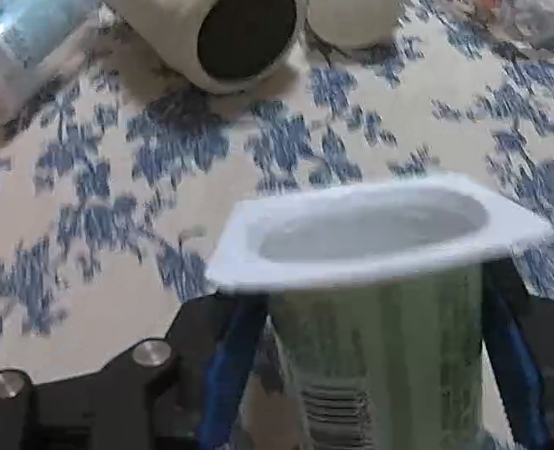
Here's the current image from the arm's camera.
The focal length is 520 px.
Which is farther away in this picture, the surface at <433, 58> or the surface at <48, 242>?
the surface at <433, 58>
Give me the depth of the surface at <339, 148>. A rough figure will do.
about 21 cm
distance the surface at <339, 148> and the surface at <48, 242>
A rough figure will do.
about 13 cm
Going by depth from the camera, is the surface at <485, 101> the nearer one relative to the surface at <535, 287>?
nope
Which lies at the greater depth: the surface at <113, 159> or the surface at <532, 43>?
the surface at <532, 43>
